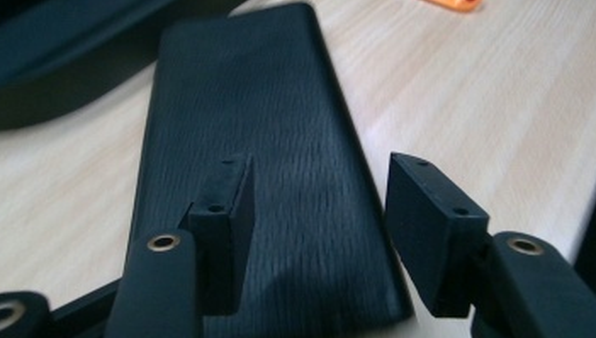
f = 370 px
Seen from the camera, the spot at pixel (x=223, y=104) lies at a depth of 0.183 m.
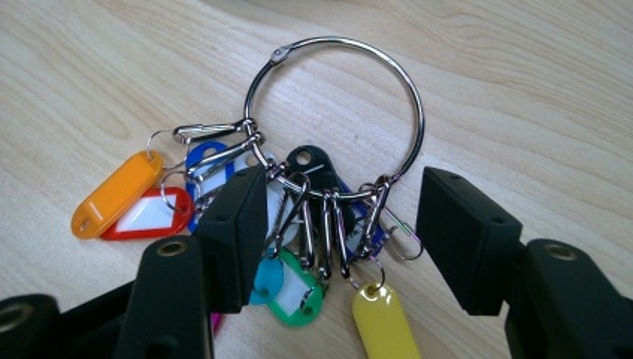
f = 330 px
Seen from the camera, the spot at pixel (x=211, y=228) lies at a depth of 0.070 m.
